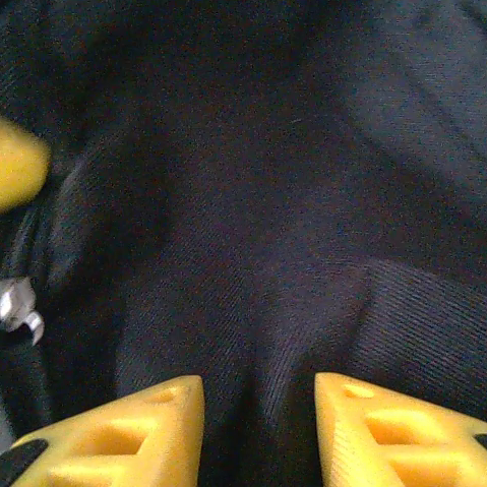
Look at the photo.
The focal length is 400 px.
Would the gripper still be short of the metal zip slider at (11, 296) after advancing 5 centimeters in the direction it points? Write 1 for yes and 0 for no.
0
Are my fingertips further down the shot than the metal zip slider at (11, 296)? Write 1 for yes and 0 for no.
1
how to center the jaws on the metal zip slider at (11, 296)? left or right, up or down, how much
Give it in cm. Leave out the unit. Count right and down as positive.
[-6.8, -1.2]
